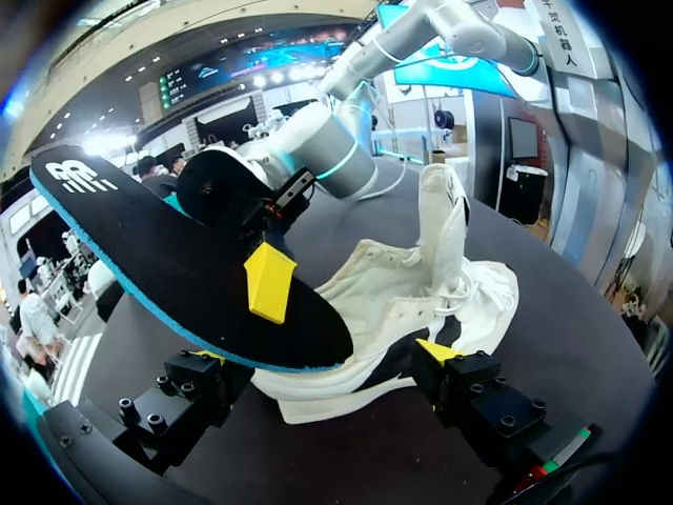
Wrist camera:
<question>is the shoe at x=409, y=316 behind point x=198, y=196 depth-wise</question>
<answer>no</answer>
